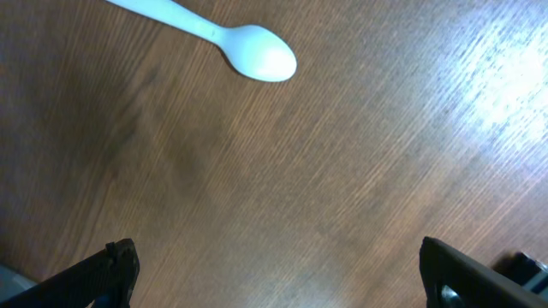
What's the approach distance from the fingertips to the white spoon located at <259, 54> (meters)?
approximately 0.129 m
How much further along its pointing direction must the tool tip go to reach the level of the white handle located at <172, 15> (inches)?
approximately 5.7 in
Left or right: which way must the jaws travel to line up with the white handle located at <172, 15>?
left
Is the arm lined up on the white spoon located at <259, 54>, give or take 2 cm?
nope
